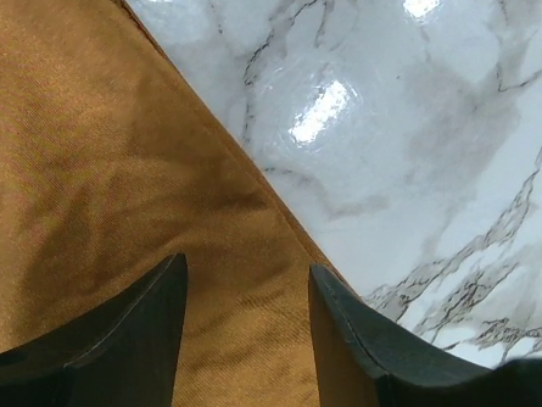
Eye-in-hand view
Operator question: is the cloth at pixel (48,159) to the gripper's left in this view? Answer yes or no.
=> yes
How far should the end effector advance along its axis to be level with the cloth (meters)? Reply in plain English.
=> 0.033 m in the pointing direction.
